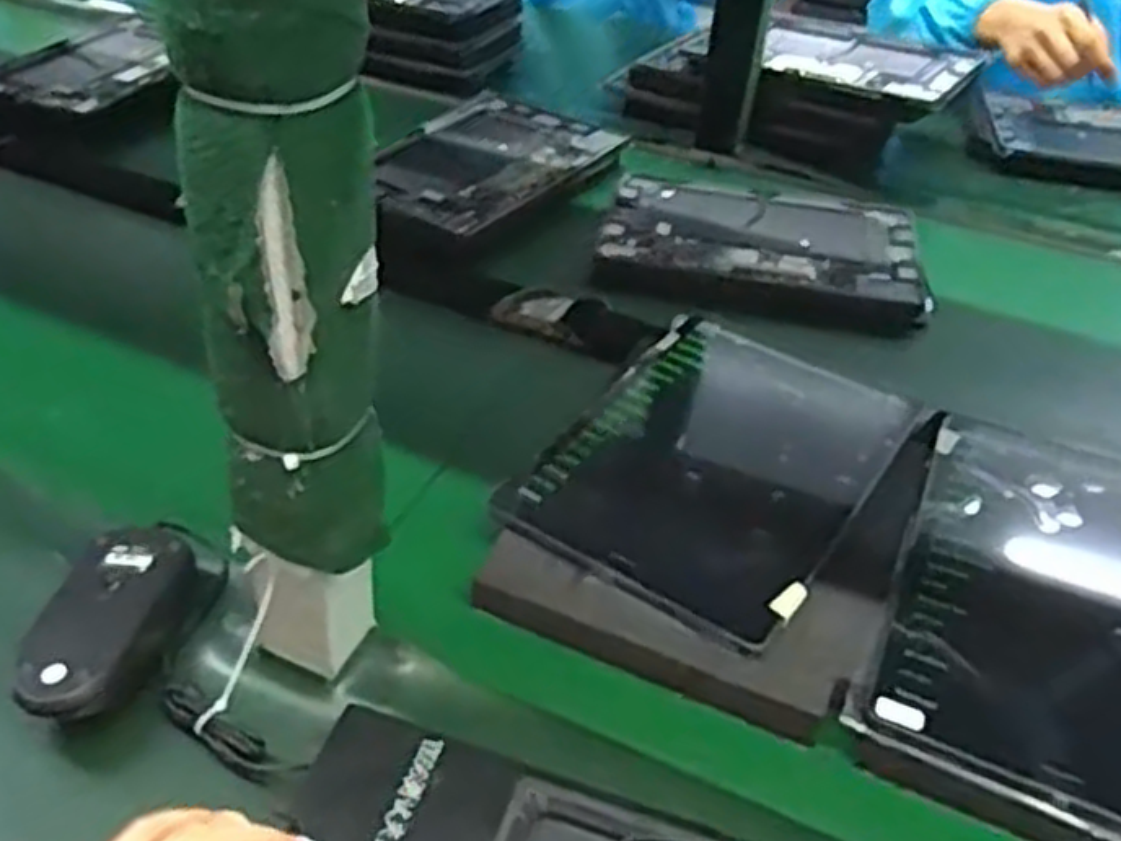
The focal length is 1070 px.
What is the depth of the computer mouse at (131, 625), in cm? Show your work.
Edges: (180, 527), (40, 717)
Physical span ≈ 11.5 cm
Apparent span = √((180 - 40)² + (717 - 527)²) = 236 px
Distance = focal length · physical span / apparent span = 1070 · 11.5 / 236 = 52.1 cm
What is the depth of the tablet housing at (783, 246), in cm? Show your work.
Edges: (594, 244), (932, 299)
Physical span ≈ 28.9 cm
Apparent span = √((932 - 594)² + (299 - 244)²) = 342 px
Distance = focal length · physical span / apparent span = 1070 · 28.9 / 342 = 90.4 cm
